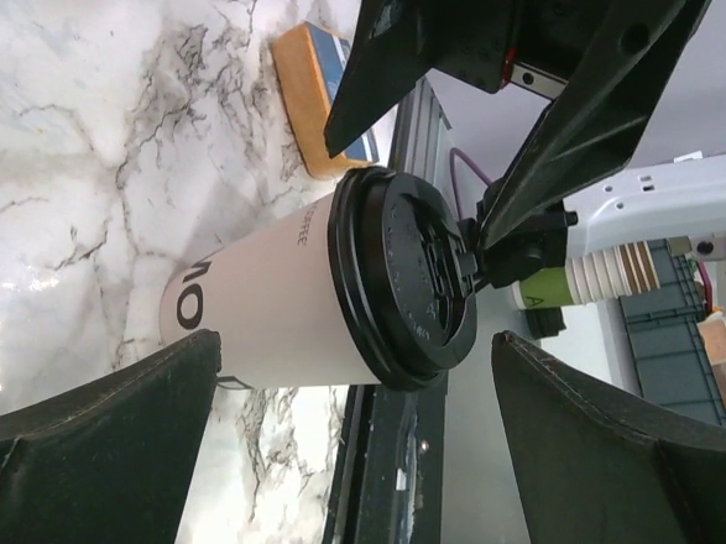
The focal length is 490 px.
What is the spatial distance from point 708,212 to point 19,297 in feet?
1.457

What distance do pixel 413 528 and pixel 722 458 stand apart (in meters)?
0.355

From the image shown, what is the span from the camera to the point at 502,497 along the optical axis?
556mm

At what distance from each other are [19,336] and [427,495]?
324 millimetres

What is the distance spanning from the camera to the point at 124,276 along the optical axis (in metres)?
0.208

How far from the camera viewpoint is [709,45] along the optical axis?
0.591 m

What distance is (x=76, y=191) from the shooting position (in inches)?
7.80

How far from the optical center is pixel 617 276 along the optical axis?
75.7 cm

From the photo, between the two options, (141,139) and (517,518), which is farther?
(517,518)

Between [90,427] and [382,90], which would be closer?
[90,427]

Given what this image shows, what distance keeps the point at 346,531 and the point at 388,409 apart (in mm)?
104

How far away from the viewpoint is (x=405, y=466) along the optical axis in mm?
380

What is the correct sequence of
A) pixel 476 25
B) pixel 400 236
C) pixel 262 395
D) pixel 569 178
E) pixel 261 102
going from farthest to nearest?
pixel 261 102 > pixel 262 395 > pixel 476 25 > pixel 569 178 > pixel 400 236

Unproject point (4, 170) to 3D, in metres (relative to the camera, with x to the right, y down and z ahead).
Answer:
(-0.129, -0.037, 0.177)

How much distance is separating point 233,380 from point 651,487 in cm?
17.2

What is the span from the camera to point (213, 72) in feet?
0.959

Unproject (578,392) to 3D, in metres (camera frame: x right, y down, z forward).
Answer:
(0.042, 0.024, 0.093)

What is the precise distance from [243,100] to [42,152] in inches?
5.67

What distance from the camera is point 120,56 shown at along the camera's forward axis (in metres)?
0.234

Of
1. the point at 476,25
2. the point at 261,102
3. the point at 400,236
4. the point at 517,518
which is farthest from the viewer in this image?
the point at 517,518

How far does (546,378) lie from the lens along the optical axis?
0.339 ft

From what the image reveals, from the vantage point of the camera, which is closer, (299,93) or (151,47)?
(151,47)

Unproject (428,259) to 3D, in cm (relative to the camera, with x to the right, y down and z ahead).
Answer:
(2.5, -0.5, 18.4)
